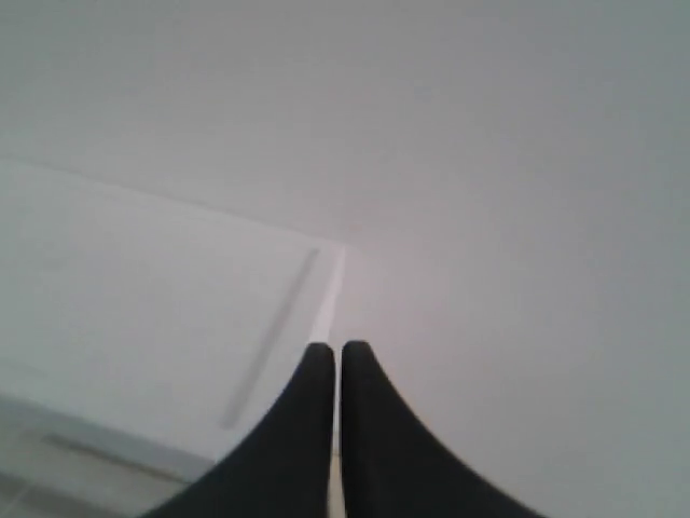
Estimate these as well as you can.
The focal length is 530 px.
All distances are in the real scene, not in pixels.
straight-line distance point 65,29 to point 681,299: 537 millimeters
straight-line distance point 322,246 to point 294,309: 101 millimeters
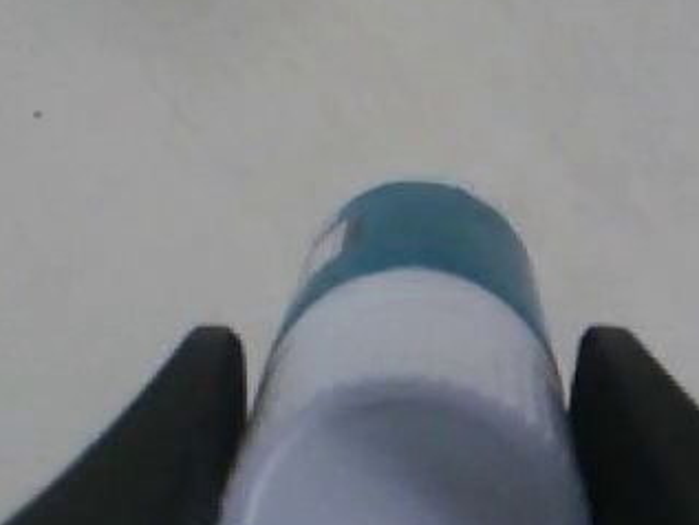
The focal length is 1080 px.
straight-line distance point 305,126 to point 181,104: 24 millimeters
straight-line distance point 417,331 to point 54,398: 150 millimeters
